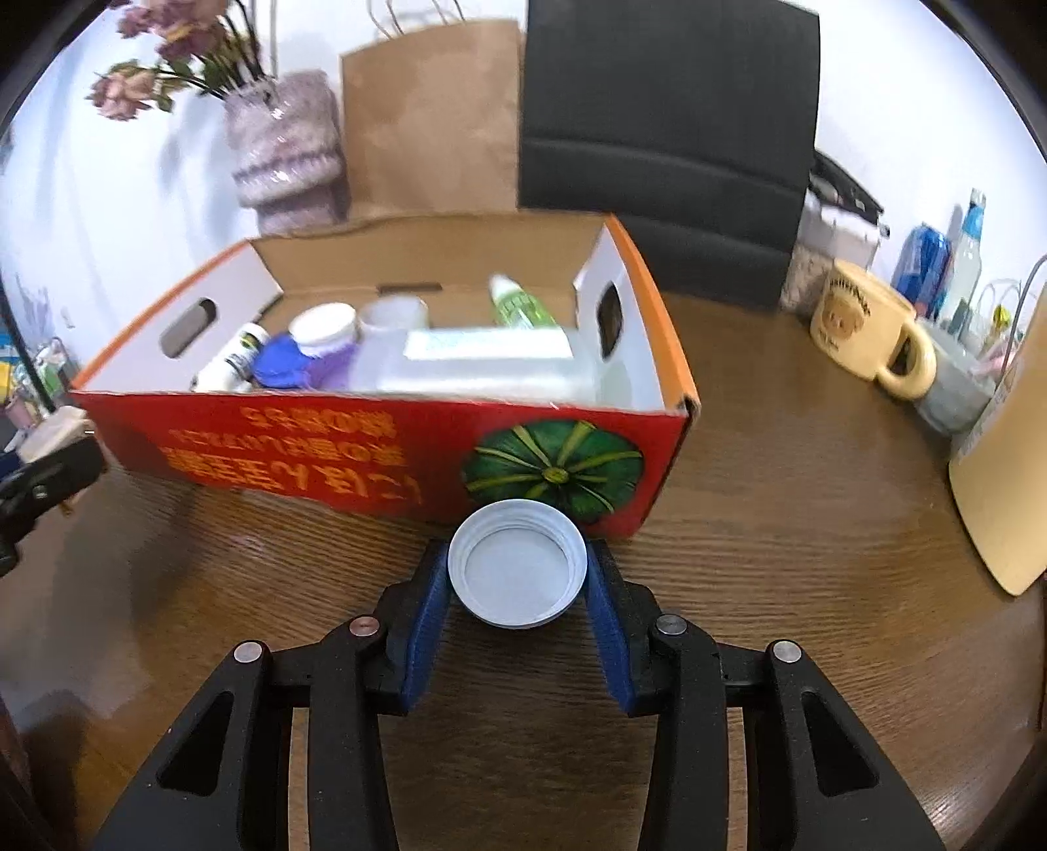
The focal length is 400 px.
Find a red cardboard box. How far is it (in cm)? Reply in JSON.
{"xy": [393, 452], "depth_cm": 12.5}
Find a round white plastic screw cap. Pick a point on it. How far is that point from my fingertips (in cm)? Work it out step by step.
Where the fingertips would meet: at (521, 555), depth ~ 12.9 cm
Round white plastic screw cap: at (517, 563), depth ~ 11.8 cm
Forward = object depth - fingertip depth = 11.8 - 12.9 = -1.1 cm
Right of the fingertips ~ -0.1 cm
Down from the fingertips ~ 0.0 cm
Straight-line distance = sqrt(forward**2 + right**2 + down**2) = sqrt((-1.1)**2 + (-0.1)**2 + 0.0**2) = 1.1 cm
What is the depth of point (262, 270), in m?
0.29
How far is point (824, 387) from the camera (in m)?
0.24
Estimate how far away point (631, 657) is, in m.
0.07
